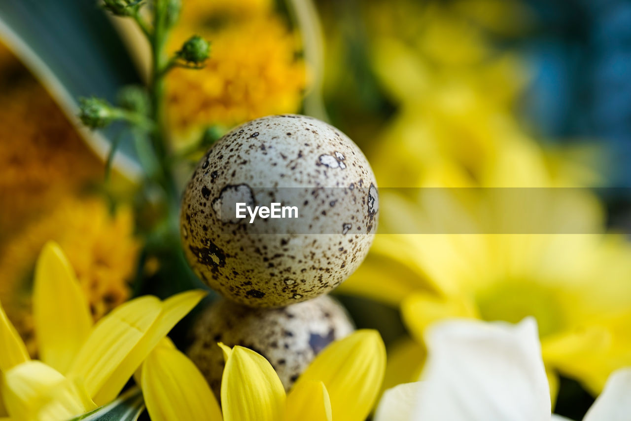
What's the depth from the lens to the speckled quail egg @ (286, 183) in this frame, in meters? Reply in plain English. Estimated at 0.094 meters.
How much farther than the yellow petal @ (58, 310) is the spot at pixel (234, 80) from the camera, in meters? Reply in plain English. The spot at pixel (234, 80) is 0.021 meters farther back.
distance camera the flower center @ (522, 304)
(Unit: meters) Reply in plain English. It's 0.156 meters away.
